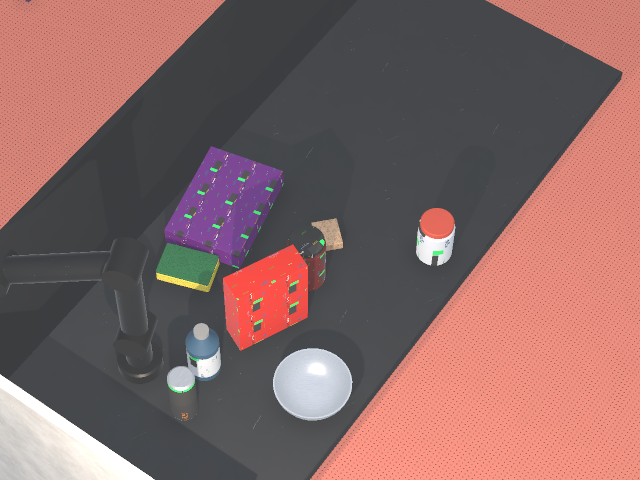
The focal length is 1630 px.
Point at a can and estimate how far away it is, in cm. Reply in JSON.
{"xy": [182, 393], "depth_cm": 309.4}
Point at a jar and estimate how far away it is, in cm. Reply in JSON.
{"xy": [435, 236], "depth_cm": 330.2}
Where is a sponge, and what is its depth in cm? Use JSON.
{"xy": [187, 267], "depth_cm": 334.8}
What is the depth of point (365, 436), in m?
3.86
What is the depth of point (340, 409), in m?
3.16
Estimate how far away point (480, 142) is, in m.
3.57
